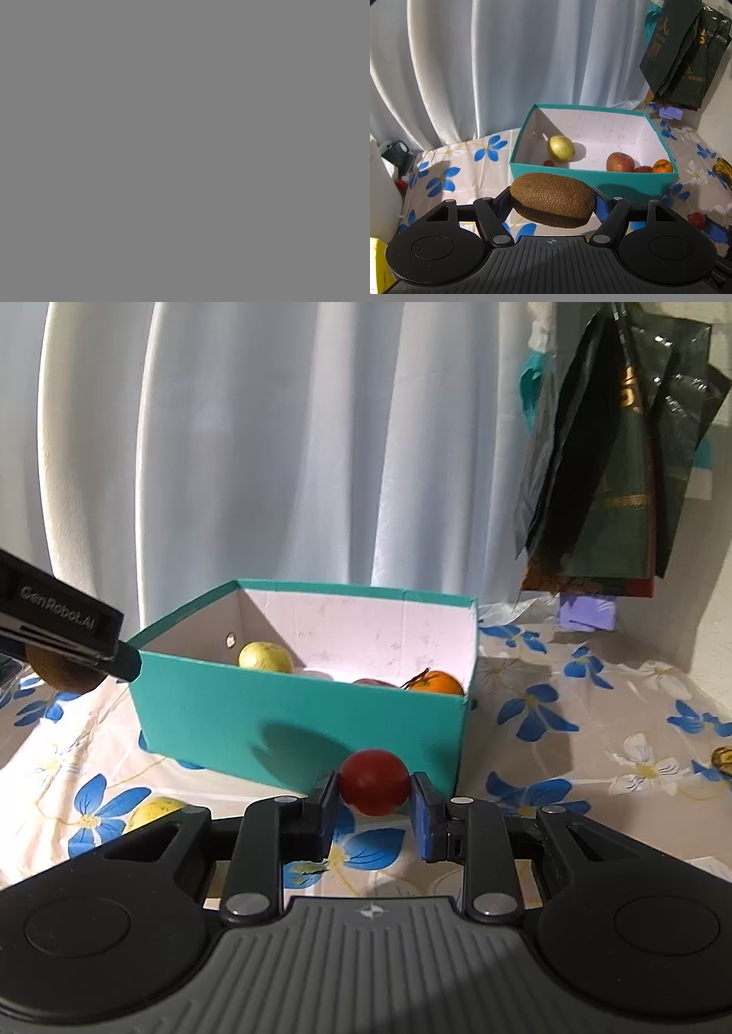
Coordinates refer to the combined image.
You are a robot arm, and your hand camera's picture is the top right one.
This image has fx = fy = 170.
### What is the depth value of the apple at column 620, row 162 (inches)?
12.8 in

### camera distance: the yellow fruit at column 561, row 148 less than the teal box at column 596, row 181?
No

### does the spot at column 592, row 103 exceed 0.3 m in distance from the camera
Yes

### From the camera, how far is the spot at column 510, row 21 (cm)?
30.6 cm

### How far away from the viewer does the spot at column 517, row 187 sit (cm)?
12.1 cm

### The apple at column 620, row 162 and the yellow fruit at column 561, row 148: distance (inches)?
5.1 in

